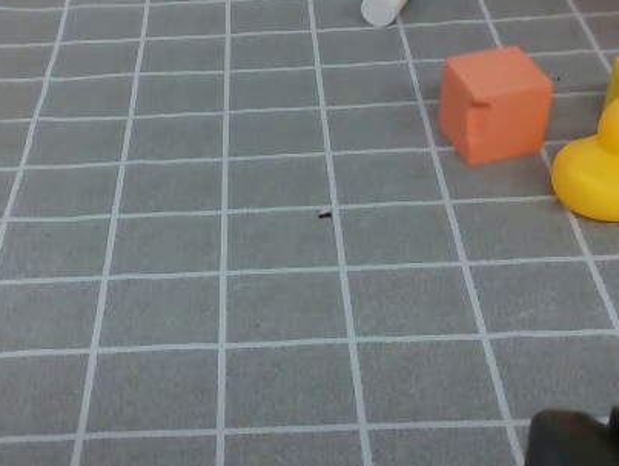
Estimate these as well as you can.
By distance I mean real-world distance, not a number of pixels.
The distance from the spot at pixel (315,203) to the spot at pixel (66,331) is 4.8 inches.
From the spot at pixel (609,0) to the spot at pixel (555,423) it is 18.8 inches.
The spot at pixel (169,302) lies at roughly 14.1 inches from the camera.
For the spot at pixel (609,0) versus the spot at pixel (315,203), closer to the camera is the spot at pixel (315,203).
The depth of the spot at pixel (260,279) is 14.5 inches.
